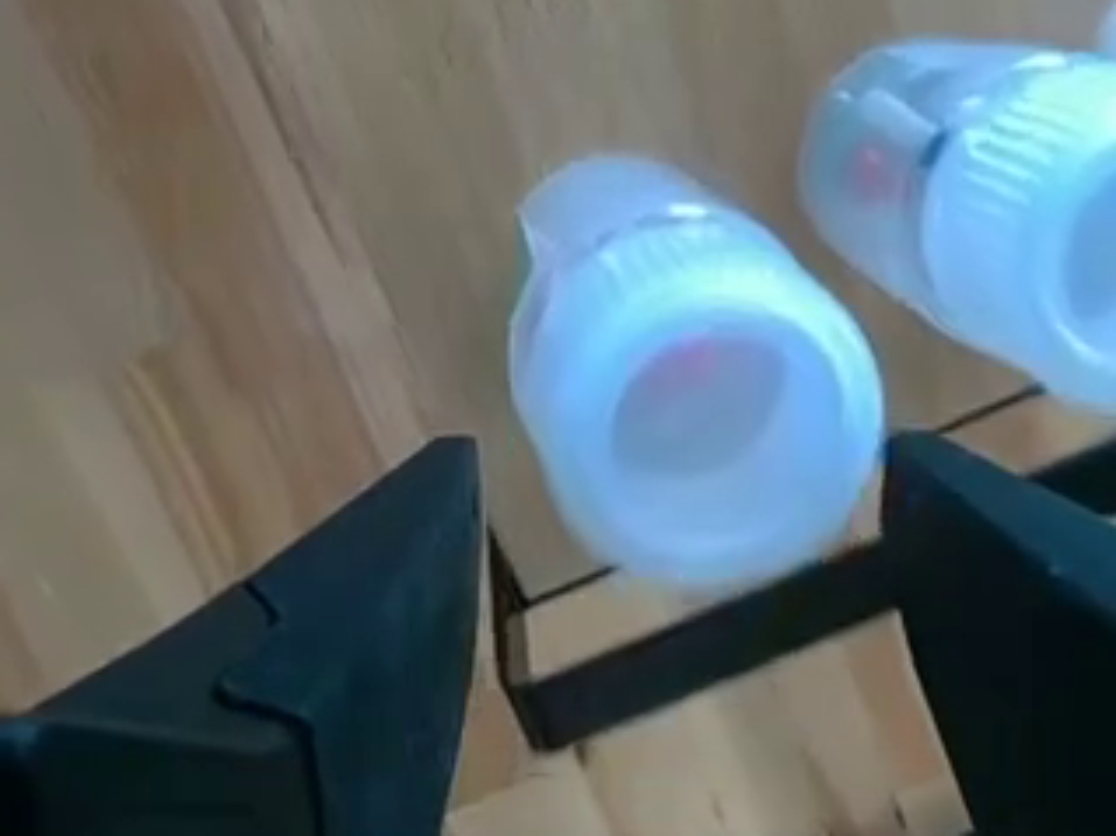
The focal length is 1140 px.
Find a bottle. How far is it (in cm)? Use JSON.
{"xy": [1065, 197], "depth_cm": 10.3}
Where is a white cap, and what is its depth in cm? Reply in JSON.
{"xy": [690, 358], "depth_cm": 10.2}
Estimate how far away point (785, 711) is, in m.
0.358
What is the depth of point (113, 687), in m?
0.061
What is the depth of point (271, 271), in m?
0.298
